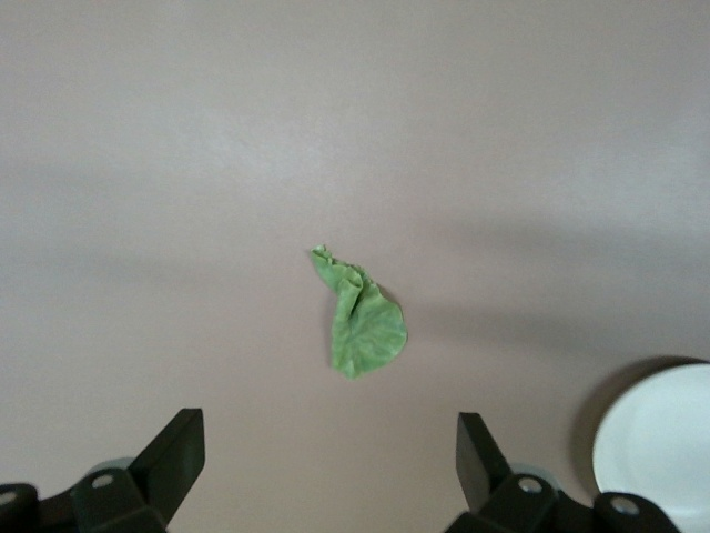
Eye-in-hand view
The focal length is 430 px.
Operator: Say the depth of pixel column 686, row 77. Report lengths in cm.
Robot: 39.0 cm.
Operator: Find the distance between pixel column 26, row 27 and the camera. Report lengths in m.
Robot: 0.437 m.
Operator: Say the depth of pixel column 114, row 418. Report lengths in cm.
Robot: 51.0 cm.
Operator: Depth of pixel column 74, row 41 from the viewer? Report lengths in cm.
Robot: 43.5 cm.
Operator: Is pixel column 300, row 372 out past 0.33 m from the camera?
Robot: Yes.
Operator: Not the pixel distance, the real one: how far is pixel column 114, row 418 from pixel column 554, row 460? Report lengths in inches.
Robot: 20.1 in.
